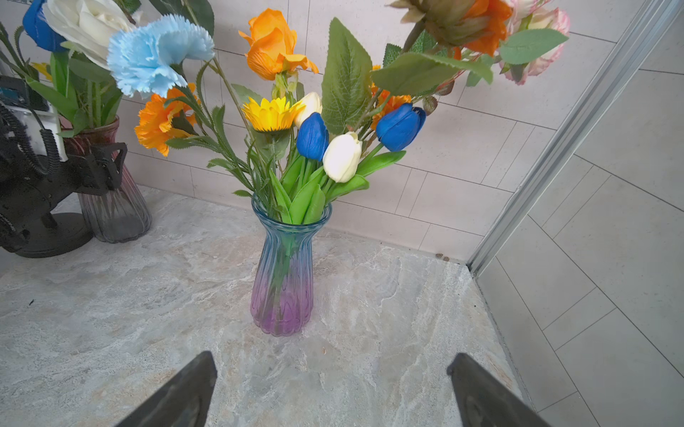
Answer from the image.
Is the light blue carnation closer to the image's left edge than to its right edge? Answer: Yes
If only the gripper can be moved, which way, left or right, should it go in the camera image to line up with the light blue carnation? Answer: Left
